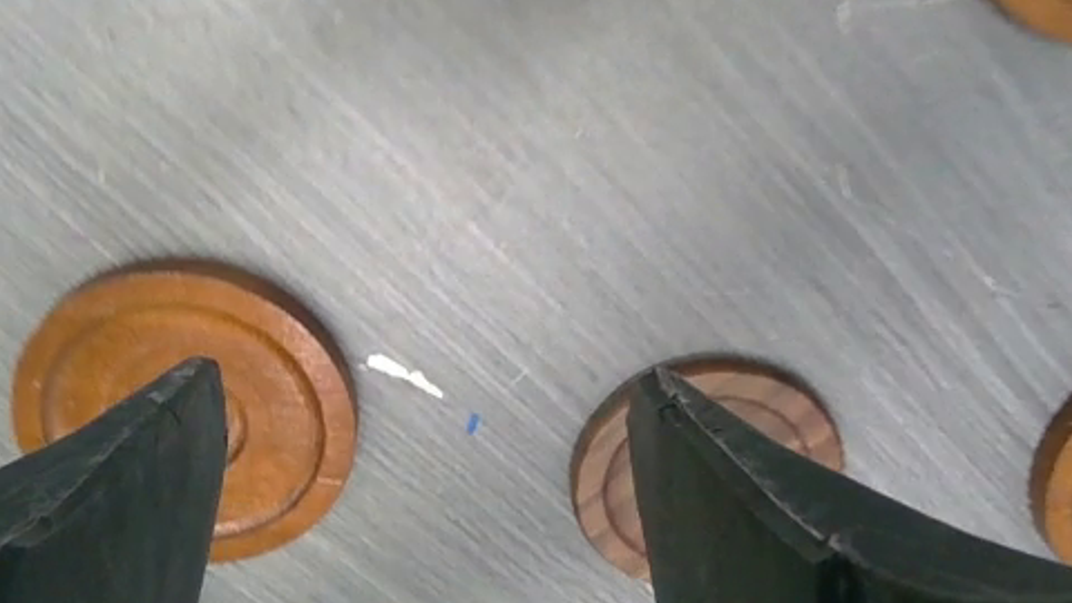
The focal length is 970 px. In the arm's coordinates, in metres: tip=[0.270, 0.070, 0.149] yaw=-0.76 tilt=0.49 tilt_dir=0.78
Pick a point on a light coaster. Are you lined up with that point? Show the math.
Light coaster: pixel (112, 349)
Spot straight below the gripper: (422, 146)
Error right in the image ≈ -0.096 m
Error up in the image ≈ -0.063 m
Image right, in the arm's axes = (cos(yaw), sin(yaw)) = (cos(-0.76), sin(-0.76)) = (0.725, -0.689)
Image up, in the arm's axes = (-sin(yaw), cos(yaw)) = (0.689, 0.725)
Move = error right · image right + error up · image up = -0.096 · (0.725, -0.689) + (-0.063) · (0.689, 0.725) = (-0.113, 0.020) m
Goal = tip + move = (0.270, 0.070) + (-0.113, 0.020) = (0.157, 0.090) m
Length of the move = √((-0.113)² + 0.020²) = 0.115 m
Lined up (within 0.02 m)? 0.115 ≥ 0.02, so no
